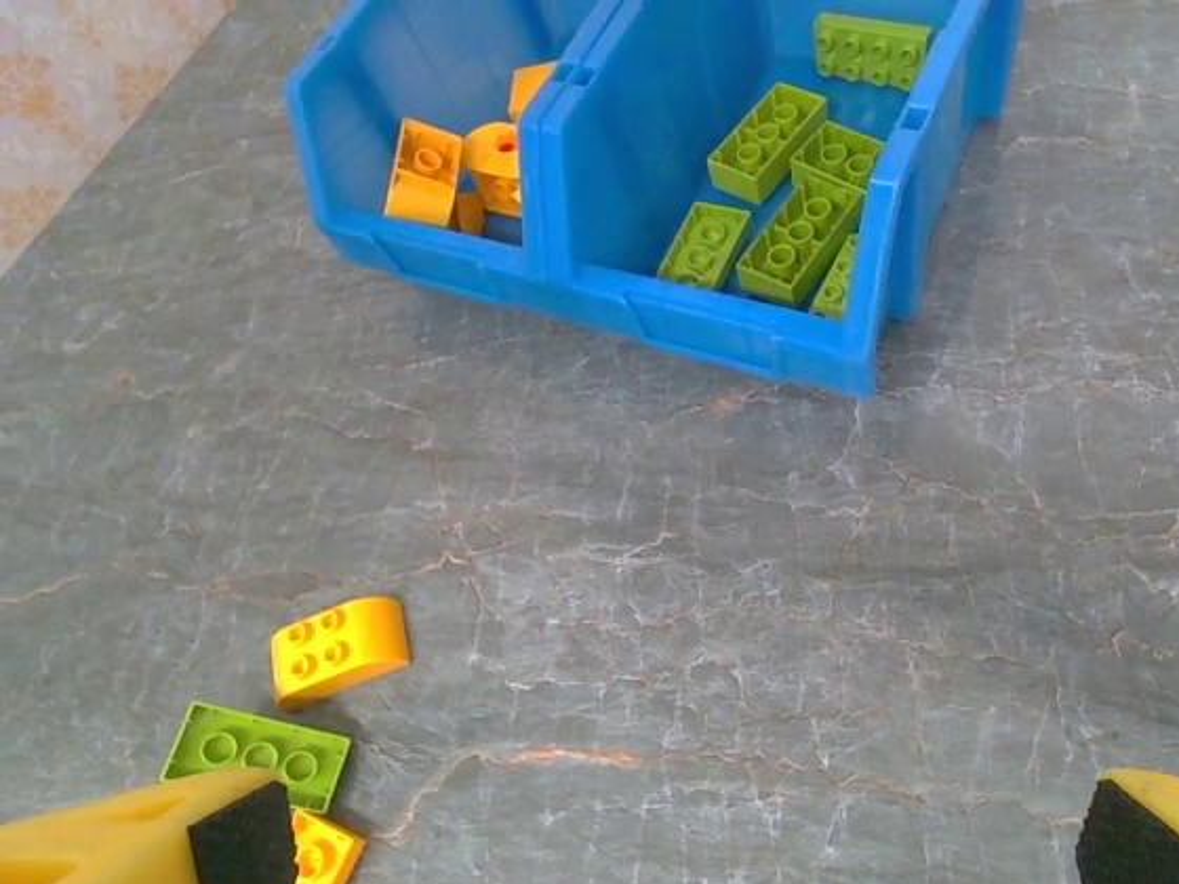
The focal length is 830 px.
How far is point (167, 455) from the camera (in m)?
0.461
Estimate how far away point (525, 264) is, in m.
0.384
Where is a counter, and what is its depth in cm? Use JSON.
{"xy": [845, 632], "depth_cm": 33.3}
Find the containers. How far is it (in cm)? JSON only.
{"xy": [716, 325], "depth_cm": 35.5}
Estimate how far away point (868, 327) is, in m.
0.314
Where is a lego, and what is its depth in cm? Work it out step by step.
Pixel: (769, 139)
Edges: (726, 192), (808, 91)
Size in the image = √((808 − 726)² + (192 − 91)²) = 130 px
Actual size ≈ 7.1 cm
Distance = focal length × actual size / size in the image = 830 × 7.1 / 130 = 45.3 cm
